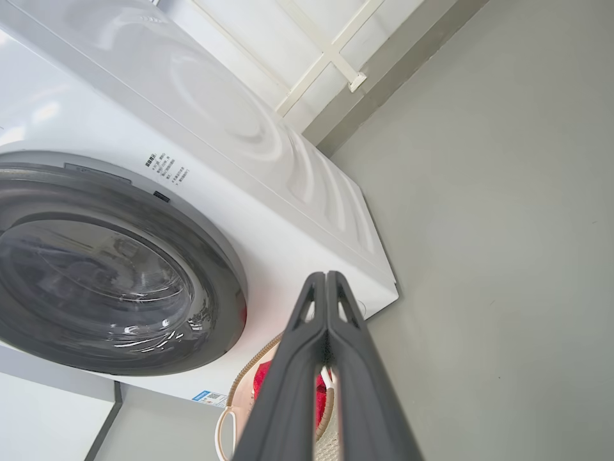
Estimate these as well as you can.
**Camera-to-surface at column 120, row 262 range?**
538 mm.

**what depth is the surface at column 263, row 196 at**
505 mm.

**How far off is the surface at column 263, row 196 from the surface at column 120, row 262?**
272 mm.

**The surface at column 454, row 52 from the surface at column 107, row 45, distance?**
1035 mm.

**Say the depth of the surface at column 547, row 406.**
385 mm.

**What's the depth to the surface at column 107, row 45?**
461 mm.

